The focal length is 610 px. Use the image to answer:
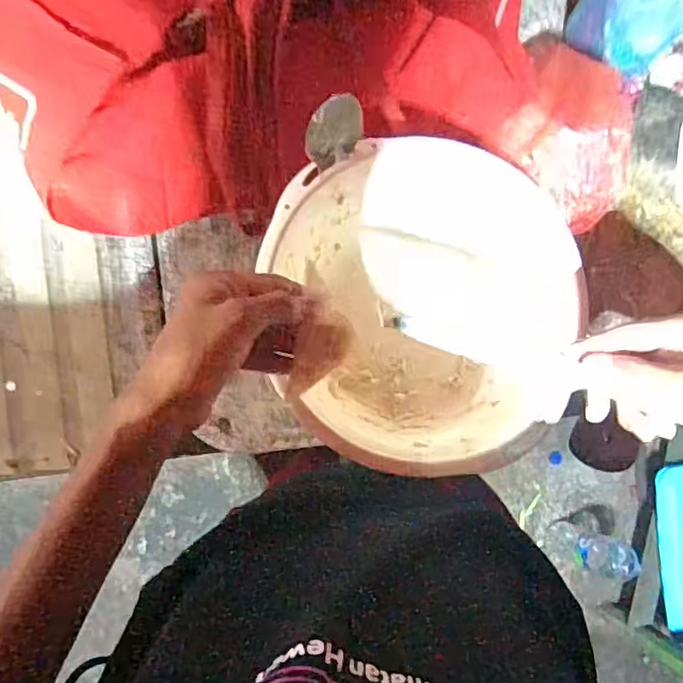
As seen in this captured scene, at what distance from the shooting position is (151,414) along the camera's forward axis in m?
0.340

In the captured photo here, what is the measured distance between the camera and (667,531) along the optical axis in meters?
1.219

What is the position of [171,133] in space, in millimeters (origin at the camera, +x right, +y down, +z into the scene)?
(-118, -144, 478)

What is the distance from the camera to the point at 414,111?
558mm

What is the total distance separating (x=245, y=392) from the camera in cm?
54.2

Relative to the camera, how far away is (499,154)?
52.2 centimetres

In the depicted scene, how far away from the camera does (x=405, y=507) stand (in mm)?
456

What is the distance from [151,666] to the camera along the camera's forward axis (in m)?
0.359

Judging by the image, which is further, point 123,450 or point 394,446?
point 394,446

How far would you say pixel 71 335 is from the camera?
0.540 meters

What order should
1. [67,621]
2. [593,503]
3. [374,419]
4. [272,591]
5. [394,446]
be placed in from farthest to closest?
[593,503]
[374,419]
[394,446]
[272,591]
[67,621]

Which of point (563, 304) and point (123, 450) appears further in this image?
point (563, 304)

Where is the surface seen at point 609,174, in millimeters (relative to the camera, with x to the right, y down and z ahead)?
(219, -131, 495)

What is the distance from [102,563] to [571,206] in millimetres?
431

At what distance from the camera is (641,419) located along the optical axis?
37.2 cm

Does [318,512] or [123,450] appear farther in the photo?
[318,512]

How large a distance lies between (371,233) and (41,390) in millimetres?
307

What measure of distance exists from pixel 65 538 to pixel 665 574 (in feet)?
4.293

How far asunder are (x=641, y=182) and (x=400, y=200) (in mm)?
228

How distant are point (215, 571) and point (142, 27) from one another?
1.207ft

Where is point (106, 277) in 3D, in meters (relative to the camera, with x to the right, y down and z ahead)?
(-0.195, -0.047, 0.549)

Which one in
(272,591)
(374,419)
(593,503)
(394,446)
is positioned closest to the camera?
(272,591)

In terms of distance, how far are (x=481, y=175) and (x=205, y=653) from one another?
0.424 meters
